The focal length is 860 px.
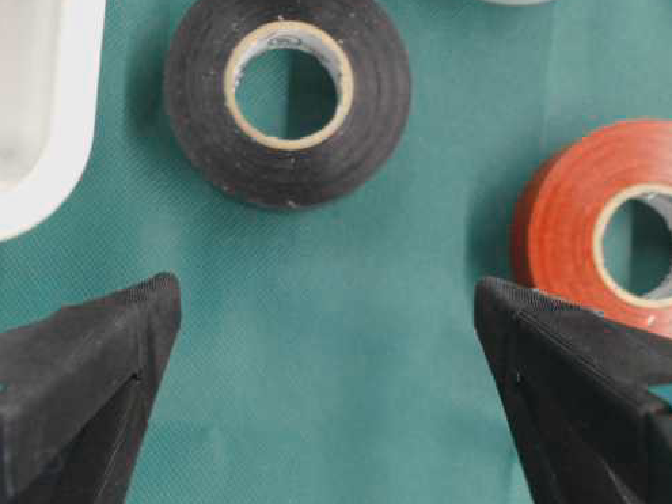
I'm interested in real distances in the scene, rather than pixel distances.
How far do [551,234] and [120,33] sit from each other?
0.460 ft

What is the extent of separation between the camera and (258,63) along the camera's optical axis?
262mm

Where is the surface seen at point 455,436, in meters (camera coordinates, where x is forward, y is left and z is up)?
(0.264, -0.036, -0.056)

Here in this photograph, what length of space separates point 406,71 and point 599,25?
2.81 inches

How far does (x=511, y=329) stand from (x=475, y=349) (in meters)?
0.125

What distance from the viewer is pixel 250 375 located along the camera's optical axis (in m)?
0.257

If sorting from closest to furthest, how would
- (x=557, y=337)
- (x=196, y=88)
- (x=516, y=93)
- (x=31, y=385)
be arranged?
(x=31, y=385), (x=557, y=337), (x=196, y=88), (x=516, y=93)

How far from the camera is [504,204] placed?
0.884ft

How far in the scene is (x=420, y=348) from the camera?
0.264 meters

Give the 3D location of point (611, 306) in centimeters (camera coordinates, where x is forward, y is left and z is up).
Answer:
(25.4, -8.0, -1.6)

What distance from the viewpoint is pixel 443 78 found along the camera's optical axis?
10.58 inches

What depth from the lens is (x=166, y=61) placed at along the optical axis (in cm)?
24.1

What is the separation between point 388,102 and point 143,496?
0.443ft

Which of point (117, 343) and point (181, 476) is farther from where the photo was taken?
point (181, 476)

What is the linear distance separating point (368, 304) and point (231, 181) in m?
0.057

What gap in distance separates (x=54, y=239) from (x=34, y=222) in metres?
0.039

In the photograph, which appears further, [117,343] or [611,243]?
[611,243]

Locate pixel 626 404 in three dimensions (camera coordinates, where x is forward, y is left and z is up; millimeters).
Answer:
(101, -34, -18)

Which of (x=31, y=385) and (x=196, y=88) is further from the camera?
(x=196, y=88)

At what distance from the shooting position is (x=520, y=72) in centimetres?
27.2

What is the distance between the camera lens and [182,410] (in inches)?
9.99

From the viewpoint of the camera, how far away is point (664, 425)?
0.093m

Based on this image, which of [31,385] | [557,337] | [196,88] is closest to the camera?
[31,385]
